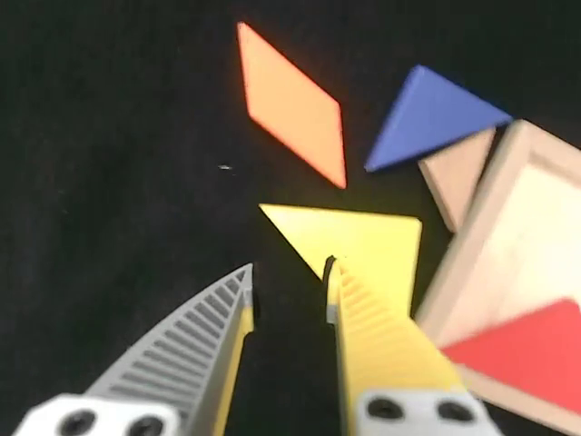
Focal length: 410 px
point (163, 350) vs the orange parallelogram at (292, 104) nearer = point (163, 350)
camera depth of point (172, 64) = 6.4 in
point (133, 44)–the yellow triangle at (359, 246) distance = 4.7 in
point (146, 392) compared to the yellow triangle at (359, 246), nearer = point (146, 392)
point (133, 44) camera range = 6.3 in
point (423, 181) depth estimate = 7.1 in
point (527, 332) z-depth = 7.2 in
point (516, 343) depth = 7.2 in
